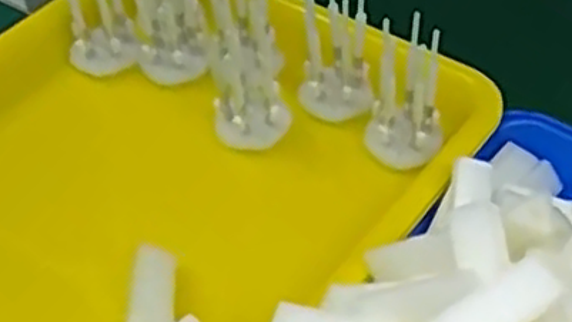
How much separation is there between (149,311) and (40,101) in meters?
0.164

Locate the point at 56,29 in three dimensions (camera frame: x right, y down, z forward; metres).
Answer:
(-0.125, -0.072, 0.498)

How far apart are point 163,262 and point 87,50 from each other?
0.530 feet

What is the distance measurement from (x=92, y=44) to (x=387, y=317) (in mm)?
256

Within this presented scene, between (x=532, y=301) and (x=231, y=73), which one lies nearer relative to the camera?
(x=532, y=301)

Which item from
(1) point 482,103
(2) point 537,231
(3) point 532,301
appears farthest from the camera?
(1) point 482,103

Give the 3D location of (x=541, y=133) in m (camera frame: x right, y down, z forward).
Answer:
(0.125, -0.014, 0.434)

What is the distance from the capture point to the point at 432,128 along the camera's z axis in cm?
43.9

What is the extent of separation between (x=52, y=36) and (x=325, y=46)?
0.151 m

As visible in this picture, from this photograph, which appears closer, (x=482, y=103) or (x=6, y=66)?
(x=482, y=103)

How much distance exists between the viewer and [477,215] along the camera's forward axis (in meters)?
0.326

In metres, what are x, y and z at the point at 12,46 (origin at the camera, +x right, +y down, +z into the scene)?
(-0.146, -0.062, 0.491)

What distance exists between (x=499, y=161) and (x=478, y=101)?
3.1 cm

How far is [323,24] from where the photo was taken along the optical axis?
45.9cm

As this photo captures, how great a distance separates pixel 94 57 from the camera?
1.637 ft

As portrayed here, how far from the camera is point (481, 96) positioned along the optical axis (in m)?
0.433

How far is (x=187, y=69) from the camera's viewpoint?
0.490 meters

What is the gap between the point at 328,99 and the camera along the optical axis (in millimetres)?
461

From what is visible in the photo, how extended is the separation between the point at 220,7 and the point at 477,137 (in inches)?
5.70

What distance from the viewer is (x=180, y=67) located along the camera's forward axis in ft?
1.603

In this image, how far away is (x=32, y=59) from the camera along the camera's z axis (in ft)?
1.614

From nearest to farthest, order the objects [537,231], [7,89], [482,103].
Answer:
[537,231] < [482,103] < [7,89]

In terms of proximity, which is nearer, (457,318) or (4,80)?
(457,318)
